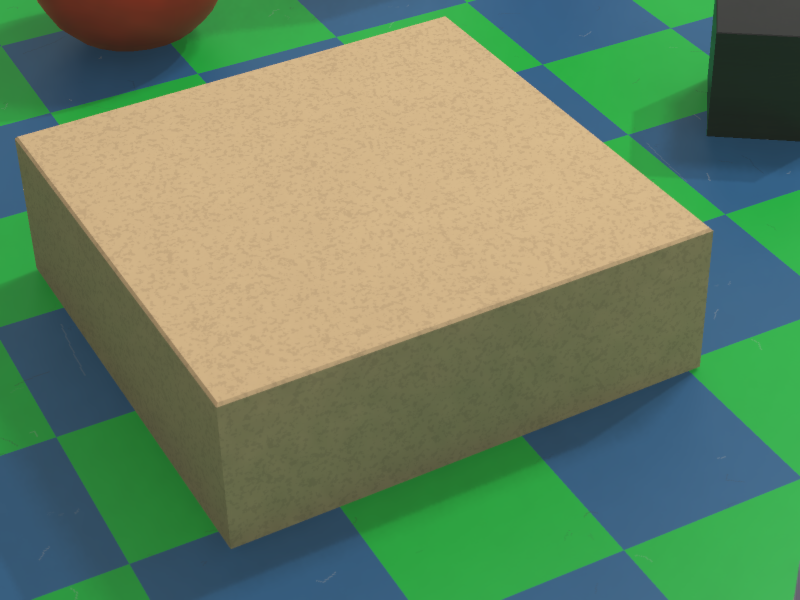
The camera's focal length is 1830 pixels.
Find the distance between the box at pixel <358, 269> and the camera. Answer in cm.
50.9

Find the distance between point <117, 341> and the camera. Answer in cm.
53.4

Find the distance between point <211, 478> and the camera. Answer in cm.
48.8

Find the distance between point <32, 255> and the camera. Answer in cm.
60.7

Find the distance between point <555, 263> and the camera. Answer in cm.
51.0

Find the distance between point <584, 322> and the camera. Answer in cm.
51.6

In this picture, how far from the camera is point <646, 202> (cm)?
53.3

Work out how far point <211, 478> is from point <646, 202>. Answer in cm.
15.1

